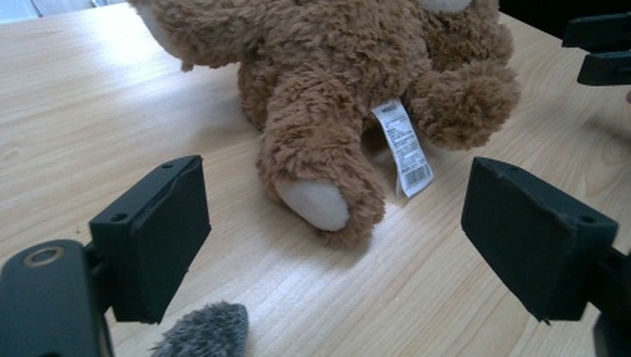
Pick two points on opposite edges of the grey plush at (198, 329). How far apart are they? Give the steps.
Real span ≈ 3.7 cm
Opposite edges: (170, 329), (247, 329)
Apparent span = 247 − 170 = 77 px
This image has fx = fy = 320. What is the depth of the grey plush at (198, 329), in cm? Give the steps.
Depth = focal length × real span ÷ apparent span = 320 × 3.7 ÷ 77 = 15.4 cm
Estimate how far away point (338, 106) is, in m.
0.218
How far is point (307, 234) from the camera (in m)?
0.217
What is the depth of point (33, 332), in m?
0.048
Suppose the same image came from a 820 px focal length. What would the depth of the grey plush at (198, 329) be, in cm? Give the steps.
Depth = focal length × real span ÷ apparent span = 820 × 3.7 ÷ 77 = 39.4 cm
